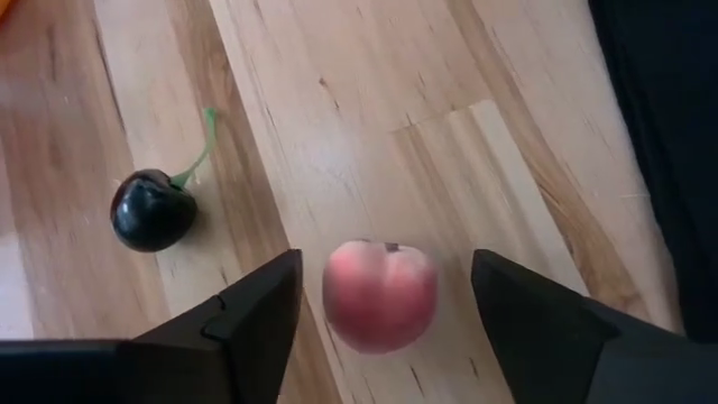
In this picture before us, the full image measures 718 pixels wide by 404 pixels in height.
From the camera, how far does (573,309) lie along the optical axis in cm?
6.9

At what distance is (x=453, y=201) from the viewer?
124 mm

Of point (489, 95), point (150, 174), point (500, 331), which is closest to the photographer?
point (500, 331)

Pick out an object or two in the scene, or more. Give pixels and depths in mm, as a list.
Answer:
- dark cherry (152, 211): 106 mm
- pink toy peach (379, 294): 93 mm

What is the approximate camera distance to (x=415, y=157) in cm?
12.8

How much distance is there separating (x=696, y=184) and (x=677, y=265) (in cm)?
2.8

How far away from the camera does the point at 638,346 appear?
0.180 feet

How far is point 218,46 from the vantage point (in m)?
0.138

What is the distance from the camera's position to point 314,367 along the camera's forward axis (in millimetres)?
113

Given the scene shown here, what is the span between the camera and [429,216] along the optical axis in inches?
4.86

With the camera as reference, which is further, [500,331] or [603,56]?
[603,56]

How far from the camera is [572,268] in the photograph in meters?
0.119

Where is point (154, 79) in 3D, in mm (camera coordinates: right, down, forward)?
(-78, -47, 136)

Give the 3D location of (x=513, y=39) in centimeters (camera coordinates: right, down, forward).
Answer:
(5.8, -6.3, 13.8)

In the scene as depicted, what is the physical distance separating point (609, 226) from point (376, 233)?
0.260ft

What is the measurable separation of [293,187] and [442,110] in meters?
0.060

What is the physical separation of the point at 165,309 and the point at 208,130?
0.063 m

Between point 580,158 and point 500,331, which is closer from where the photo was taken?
point 500,331
